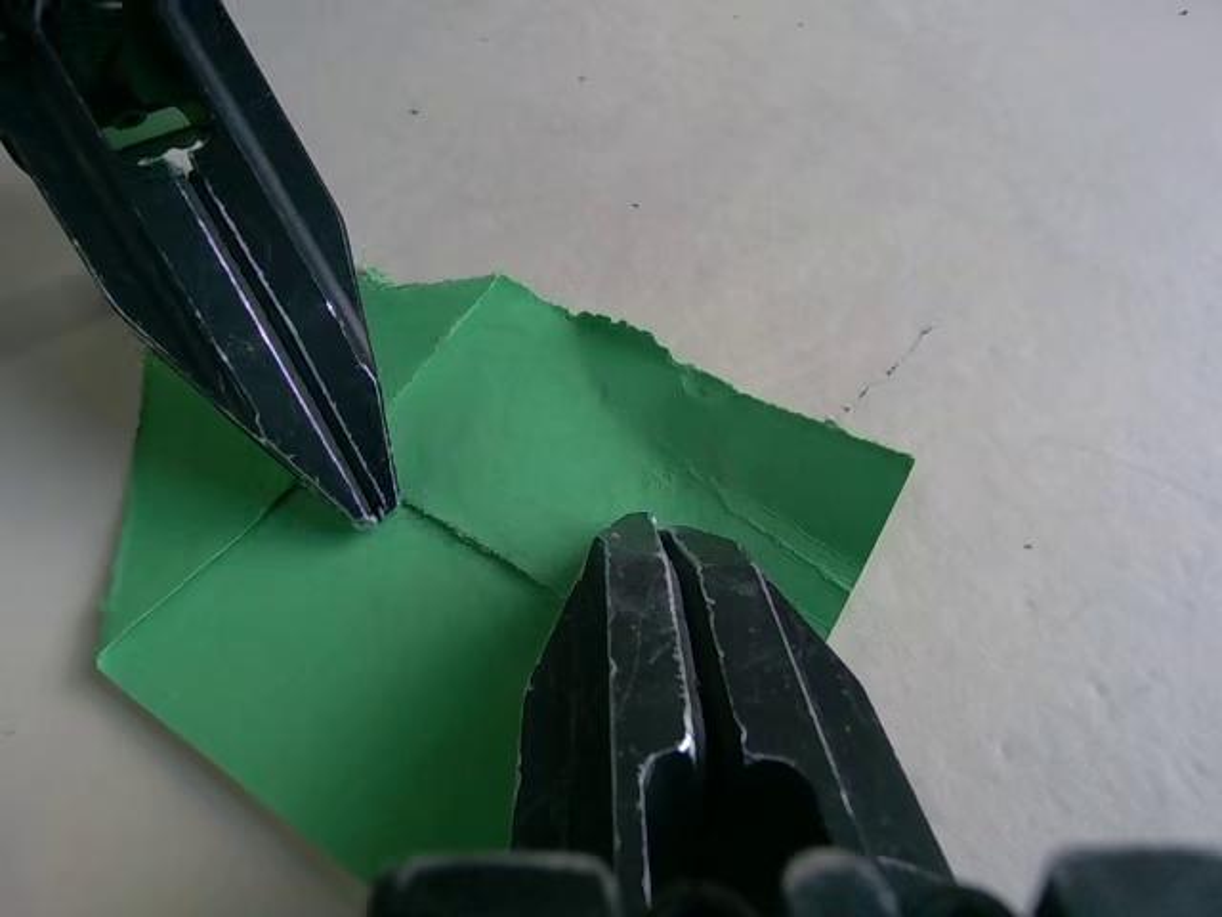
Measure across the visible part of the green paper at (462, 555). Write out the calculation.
Actual size ≈ 8.4 cm
Opposite edges: (325, 849), (576, 315)
Apparent size = √((576 - 325)² + (849 - 315)²) = 590 px
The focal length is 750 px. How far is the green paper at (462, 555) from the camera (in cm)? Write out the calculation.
Distance = focal length · actual size / apparent size = 750 · 8.4 / 590 = 10.7 cm
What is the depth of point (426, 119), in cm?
15.9
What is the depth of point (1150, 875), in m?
0.04
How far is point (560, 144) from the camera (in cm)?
15.4
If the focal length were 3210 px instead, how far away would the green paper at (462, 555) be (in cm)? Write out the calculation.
Distance = focal length · actual size / apparent size = 3210 · 8.4 / 590 = 45.7 cm
